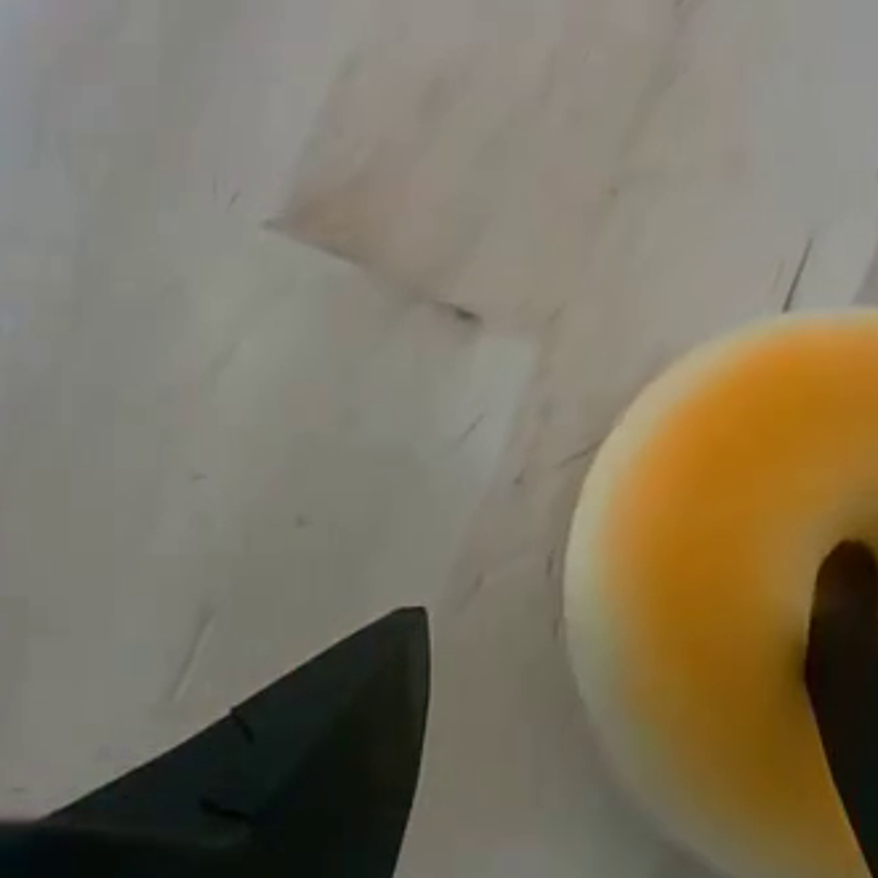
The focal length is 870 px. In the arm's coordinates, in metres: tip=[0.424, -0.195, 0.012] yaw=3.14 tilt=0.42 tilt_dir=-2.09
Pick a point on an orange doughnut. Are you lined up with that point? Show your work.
Orange doughnut: pixel (844, 427)
Spot straight below the gripper: (627, 636)
Offset right in the image ≈ 0.030 m
Offset up in the image ≈ 0.027 m
Image right, in the arm's axes = (cos(yaw), sin(yaw)) = (cos(3.14), sin(3.14)) = (-1.000, 0.002)
Image up, in the arm's axes = (-sin(yaw), cos(yaw)) = (-0.002, -1.000)
Move = offset right · image right + offset up · image up = 0.030 · (-1.000, 0.002) + 0.027 · (-0.002, -1.000) = (-0.030, -0.027) m
New position = tip + move = (0.424, -0.195) + (-0.030, -0.027) = (0.394, -0.222) m
Length of the move = √((-0.030)² + (-0.027)²) = 0.040 m
Lined up (within 0.02 m)? 0.040 ≥ 0.02, so no
